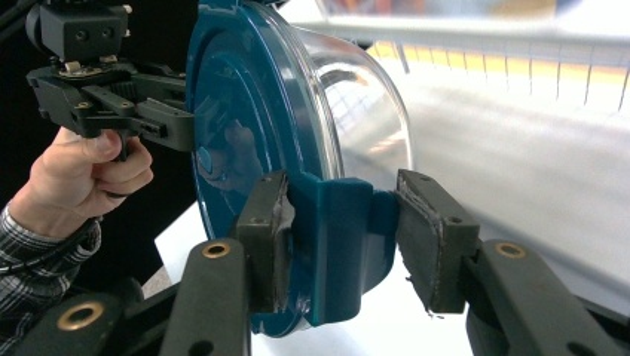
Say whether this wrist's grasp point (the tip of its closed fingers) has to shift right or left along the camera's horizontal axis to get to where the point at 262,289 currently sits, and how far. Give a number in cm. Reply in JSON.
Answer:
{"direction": "left", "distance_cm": 2.1}

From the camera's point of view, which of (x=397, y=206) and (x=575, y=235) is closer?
(x=397, y=206)

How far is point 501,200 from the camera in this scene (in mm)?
297

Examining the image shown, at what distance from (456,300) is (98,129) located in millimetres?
215

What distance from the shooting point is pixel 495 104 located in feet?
1.206

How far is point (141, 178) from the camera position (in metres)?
0.280

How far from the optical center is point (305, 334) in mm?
323

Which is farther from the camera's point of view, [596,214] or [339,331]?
[339,331]

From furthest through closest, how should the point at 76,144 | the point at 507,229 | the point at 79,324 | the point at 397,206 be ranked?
the point at 507,229 → the point at 76,144 → the point at 397,206 → the point at 79,324

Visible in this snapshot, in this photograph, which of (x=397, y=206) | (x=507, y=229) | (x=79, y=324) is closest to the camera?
(x=79, y=324)

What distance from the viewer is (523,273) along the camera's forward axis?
2.39 inches

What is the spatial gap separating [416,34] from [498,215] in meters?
0.187

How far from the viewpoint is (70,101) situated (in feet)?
0.640

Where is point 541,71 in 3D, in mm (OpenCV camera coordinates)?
(258, -120, 365)

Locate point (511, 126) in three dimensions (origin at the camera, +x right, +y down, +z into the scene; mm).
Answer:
(209, -54, 340)

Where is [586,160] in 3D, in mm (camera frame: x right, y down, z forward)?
(239, -15, 282)

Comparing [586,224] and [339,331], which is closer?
[586,224]

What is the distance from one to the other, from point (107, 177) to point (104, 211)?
5.0 centimetres

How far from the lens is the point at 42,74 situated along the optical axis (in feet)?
0.700

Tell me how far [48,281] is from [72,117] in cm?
20.3

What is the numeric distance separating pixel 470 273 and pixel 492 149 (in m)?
0.311

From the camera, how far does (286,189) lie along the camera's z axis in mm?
94

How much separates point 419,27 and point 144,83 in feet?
0.641

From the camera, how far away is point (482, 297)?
65 millimetres

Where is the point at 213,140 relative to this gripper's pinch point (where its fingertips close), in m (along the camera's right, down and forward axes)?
(-0.067, -0.028, 0.074)

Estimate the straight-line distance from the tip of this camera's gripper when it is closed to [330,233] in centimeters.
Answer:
2.8

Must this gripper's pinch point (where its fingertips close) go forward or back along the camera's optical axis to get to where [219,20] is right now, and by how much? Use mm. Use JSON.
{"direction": "forward", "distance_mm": 39}
